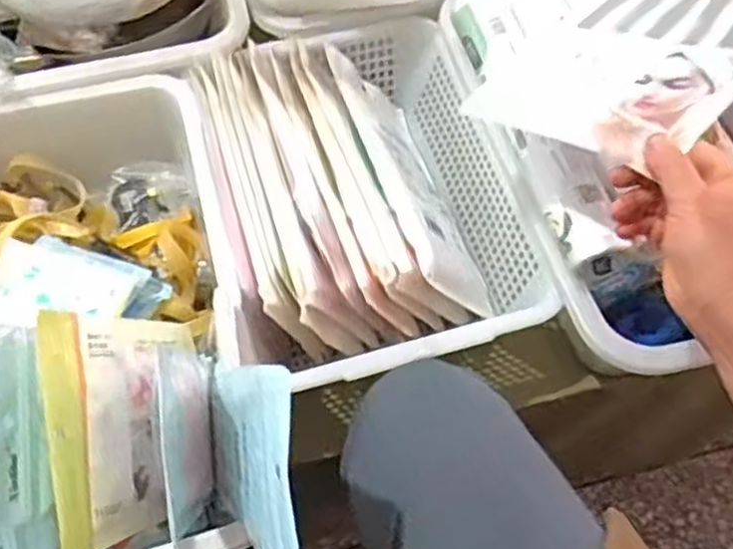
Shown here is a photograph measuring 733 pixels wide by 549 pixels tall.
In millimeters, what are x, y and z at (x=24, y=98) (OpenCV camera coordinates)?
(-329, -170, 691)

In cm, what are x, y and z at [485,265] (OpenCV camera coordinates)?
(11.8, -0.9, 74.5)

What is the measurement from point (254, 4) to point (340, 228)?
0.985 ft

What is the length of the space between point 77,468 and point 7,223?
0.357 meters

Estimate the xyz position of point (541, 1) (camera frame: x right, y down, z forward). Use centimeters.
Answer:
(16.5, -26.0, 70.8)

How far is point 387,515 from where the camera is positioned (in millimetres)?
551

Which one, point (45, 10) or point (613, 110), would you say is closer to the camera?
point (613, 110)

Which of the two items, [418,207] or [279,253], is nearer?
[279,253]

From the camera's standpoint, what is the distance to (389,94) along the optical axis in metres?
0.842

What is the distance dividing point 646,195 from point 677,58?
0.120 metres

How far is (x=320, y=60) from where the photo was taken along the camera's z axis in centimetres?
71.7

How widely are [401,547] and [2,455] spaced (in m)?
0.281

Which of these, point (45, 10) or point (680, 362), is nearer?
point (680, 362)

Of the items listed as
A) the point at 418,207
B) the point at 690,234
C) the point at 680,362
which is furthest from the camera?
the point at 418,207

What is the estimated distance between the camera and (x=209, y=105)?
0.669 meters

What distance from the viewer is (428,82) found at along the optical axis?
0.799 metres

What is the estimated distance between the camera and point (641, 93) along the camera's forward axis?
1.691 feet

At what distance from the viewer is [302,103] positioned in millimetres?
685

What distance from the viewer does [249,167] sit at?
0.638 metres

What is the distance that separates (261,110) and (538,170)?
25.3 centimetres

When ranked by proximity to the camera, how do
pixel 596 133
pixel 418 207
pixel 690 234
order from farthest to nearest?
1. pixel 418 207
2. pixel 596 133
3. pixel 690 234

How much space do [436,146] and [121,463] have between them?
0.493 metres

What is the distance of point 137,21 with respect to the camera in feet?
2.663
